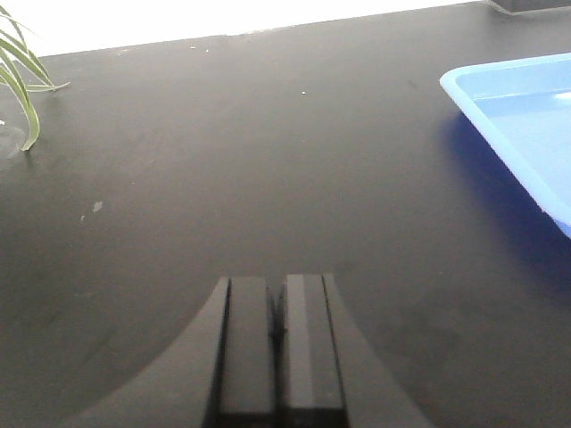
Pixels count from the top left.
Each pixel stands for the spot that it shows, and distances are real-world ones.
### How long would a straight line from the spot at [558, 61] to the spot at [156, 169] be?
40.6cm

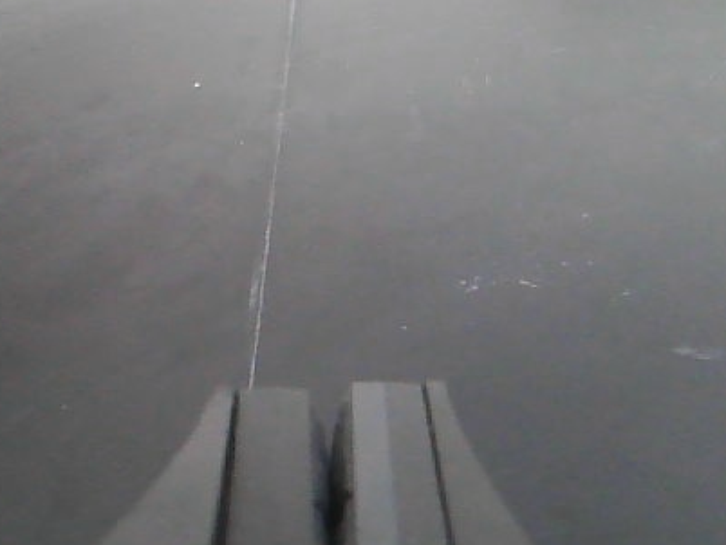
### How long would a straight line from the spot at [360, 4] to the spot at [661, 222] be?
27.5cm

